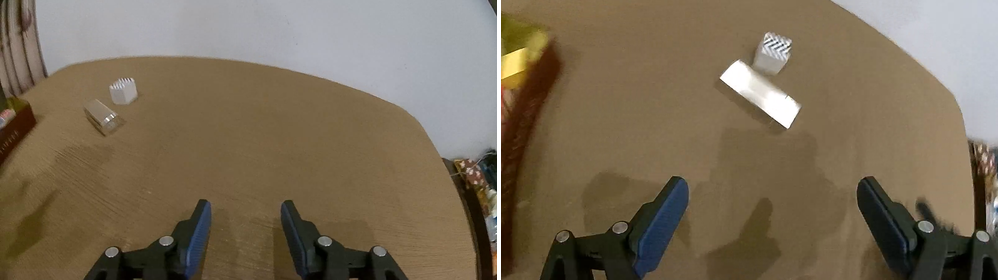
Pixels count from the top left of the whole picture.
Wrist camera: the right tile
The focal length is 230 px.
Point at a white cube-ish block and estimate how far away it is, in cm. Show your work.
Location: (773, 52)
Opposite edges: (756, 49), (787, 60)
Span in pixels = sqrt((787 - 756)^2 + (60 - 49)^2) = 33 px
Real span ≈ 3.7 cm
Depth = focal length * real span / span in pixels = 230 * 3.7 / 33 = 25.8 cm
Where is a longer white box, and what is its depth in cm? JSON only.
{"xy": [761, 93], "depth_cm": 22.5}
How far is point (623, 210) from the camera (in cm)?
14.5
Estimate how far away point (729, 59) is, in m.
0.247
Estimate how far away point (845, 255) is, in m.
0.204
